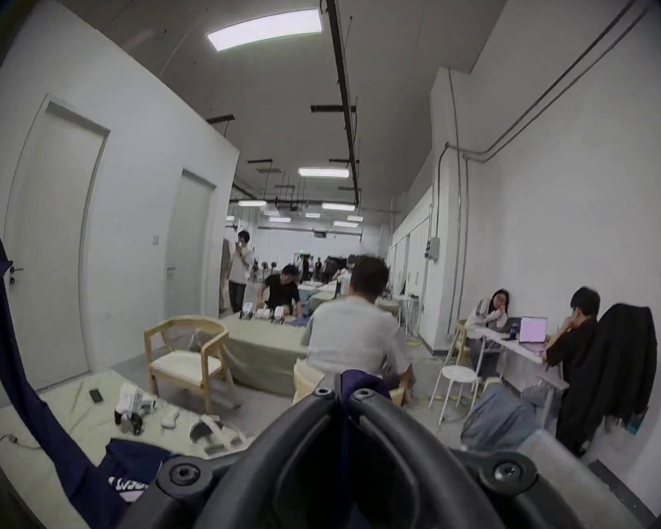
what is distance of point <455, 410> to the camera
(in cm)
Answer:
Point <455, 410> lies at roughly 167 cm from the camera.
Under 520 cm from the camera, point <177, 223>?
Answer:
Yes
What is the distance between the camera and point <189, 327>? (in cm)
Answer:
From the lens, point <189, 327> is about 156 cm away.
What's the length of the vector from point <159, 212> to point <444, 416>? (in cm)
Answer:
In the real scene, point <159, 212> and point <444, 416> are separated by 375 cm, point to point.
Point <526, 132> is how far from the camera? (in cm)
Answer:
From the lens, point <526, 132> is about 170 cm away.
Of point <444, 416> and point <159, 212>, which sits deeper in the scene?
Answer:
Ranking point <444, 416> and point <159, 212> by depth, the farther comes out as point <159, 212>.
